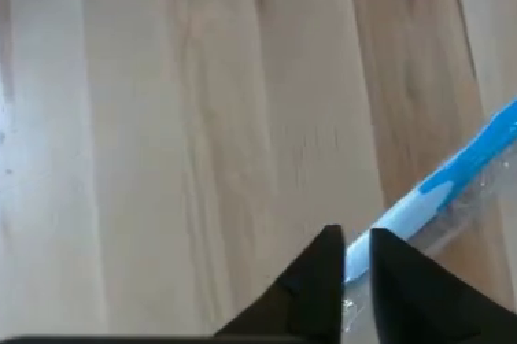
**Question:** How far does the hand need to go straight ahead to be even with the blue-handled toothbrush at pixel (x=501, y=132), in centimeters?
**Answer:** 7.1 centimeters from the fingertips.

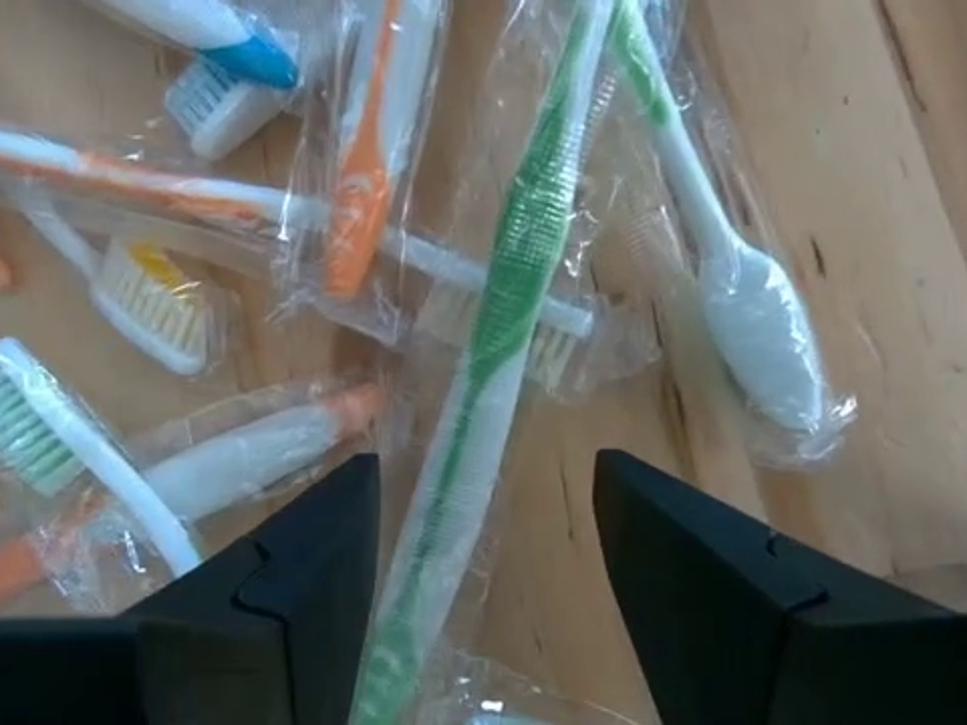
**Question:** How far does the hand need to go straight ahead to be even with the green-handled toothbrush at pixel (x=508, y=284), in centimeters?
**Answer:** 1.2 centimeters from the fingertips.

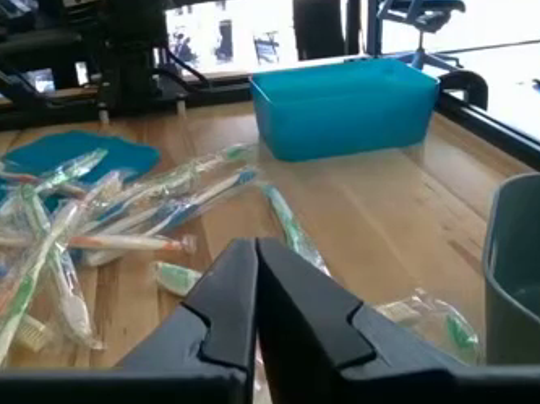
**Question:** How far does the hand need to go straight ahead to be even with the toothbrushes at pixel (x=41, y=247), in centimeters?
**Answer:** 23.6 centimeters from the fingertips.

